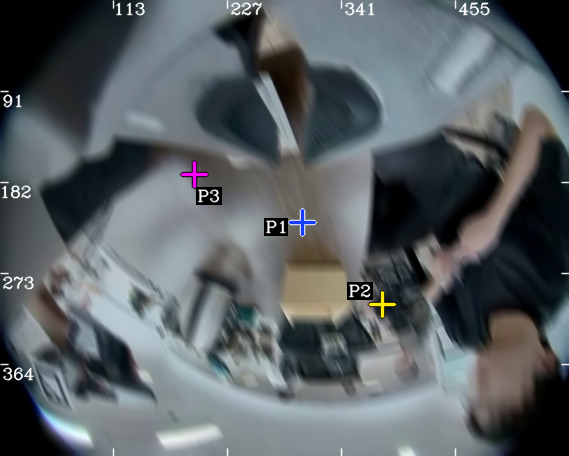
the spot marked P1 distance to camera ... 0.194 m
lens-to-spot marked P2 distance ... 1.013 m
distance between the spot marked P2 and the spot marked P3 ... 1.555 m
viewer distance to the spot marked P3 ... 0.157 m
